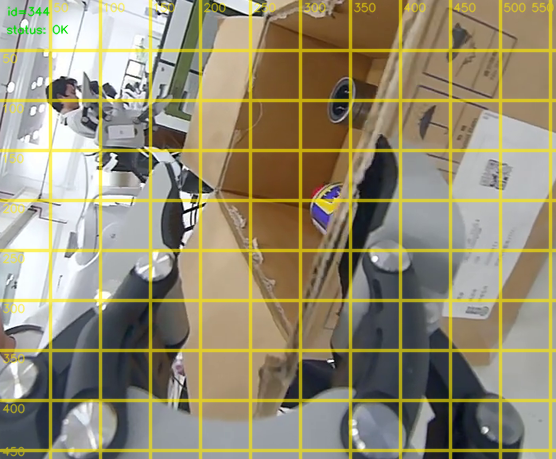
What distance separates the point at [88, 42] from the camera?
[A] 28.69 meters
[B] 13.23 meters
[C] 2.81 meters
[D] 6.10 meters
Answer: [D]
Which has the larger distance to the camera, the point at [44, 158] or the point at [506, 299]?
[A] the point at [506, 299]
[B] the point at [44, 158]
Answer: [B]
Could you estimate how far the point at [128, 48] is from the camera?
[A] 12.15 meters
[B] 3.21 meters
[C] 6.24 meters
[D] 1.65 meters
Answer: [C]
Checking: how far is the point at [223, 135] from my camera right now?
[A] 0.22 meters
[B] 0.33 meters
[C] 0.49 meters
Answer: [C]
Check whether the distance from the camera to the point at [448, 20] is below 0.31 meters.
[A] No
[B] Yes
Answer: [B]
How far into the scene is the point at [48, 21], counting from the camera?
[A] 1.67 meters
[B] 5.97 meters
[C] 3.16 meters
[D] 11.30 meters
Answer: [B]
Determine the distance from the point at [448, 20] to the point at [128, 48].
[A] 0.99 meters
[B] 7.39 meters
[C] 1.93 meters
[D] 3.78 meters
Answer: [B]
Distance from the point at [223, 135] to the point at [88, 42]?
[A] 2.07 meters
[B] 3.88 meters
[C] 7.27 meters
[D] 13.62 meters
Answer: [C]
